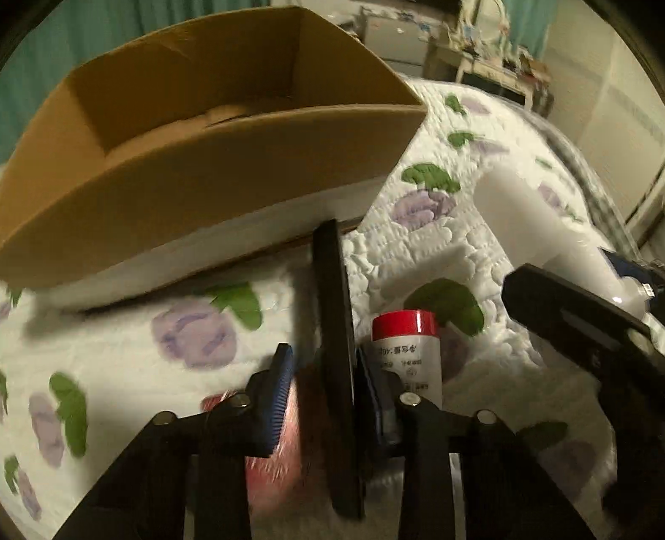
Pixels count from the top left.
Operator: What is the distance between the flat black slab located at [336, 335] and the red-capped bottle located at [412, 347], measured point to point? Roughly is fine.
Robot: Approximately 3 cm
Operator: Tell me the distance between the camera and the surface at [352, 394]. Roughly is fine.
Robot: Approximately 9 cm
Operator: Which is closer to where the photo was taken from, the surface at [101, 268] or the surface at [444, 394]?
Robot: The surface at [101, 268]
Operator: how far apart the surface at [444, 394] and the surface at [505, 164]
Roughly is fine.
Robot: Approximately 18 cm
